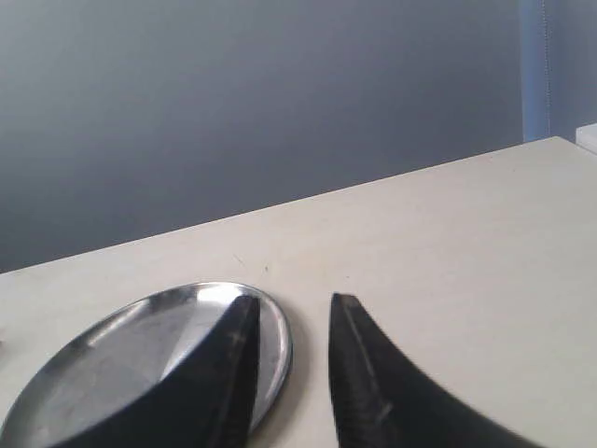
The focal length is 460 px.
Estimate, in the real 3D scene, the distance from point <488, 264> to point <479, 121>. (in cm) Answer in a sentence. They're about 58.2 cm apart.
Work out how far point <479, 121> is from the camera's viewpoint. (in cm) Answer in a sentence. Its depth is about 97.3 cm.
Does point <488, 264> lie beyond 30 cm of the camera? Yes
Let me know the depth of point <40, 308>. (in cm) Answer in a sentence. That's 61.0 cm.
